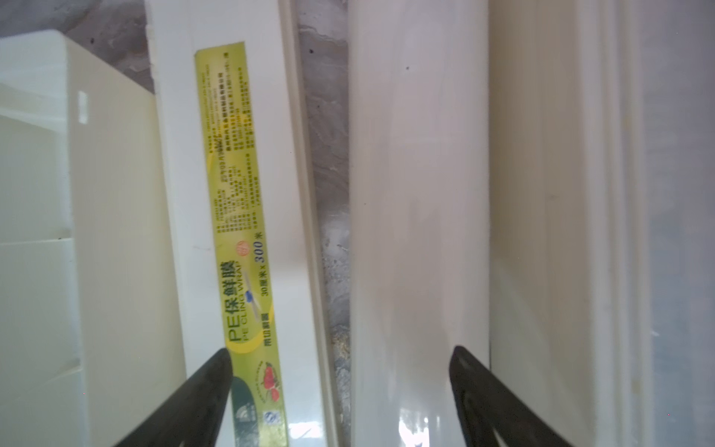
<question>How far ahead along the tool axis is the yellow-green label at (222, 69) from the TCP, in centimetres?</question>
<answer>9</answer>
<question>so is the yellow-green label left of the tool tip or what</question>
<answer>yes</answer>
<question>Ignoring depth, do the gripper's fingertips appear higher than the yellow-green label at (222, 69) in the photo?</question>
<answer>no</answer>
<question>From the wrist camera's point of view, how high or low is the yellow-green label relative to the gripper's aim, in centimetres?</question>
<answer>10 up</answer>
